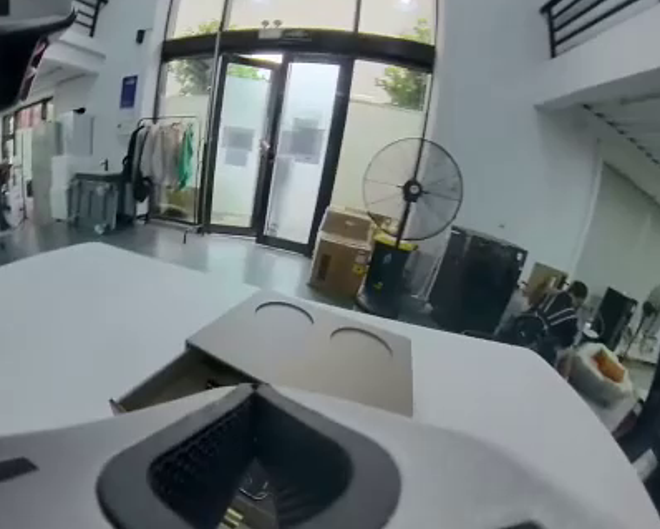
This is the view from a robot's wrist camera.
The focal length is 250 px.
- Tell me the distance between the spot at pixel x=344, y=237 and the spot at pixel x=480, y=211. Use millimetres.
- 1522mm.
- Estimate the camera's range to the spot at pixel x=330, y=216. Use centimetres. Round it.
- 264cm.
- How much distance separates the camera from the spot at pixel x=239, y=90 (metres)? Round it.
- 2.65m.
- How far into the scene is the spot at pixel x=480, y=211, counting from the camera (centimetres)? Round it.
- 264cm.
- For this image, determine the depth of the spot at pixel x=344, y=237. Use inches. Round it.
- 100in.
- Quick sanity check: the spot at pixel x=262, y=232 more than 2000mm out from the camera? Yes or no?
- Yes.
